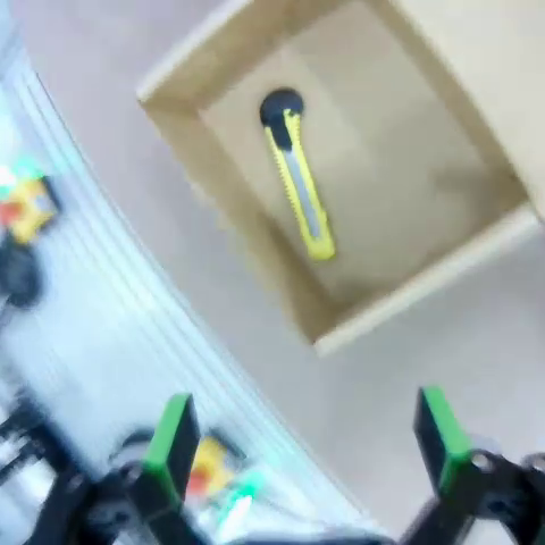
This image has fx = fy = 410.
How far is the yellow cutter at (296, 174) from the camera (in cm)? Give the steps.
Actual size ~ 14.8 cm
Edge pixels: (277, 89), (315, 259)
Apparent size = sqrt((315 - 277)**2 + (259 - 89)**2) = 174 px
Distance = focal length * actual size / apparent size = 410 * 14.8 / 174 = 34.9 cm
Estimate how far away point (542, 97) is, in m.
0.202
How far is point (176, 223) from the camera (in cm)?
38.6
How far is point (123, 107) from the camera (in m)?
0.364
